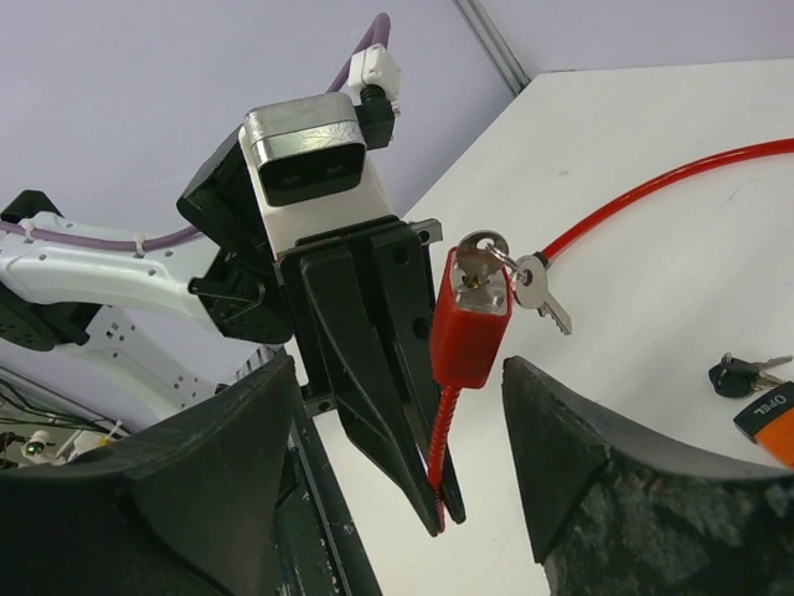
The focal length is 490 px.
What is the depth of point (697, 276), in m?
0.439
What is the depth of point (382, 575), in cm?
46.4
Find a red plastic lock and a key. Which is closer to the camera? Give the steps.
Red plastic lock: at (473, 316), depth ≈ 12.8 cm
Key: at (737, 378), depth ≈ 35.1 cm
Comparison: 12.8 < 35.1
Closer: red plastic lock
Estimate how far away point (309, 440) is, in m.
0.676
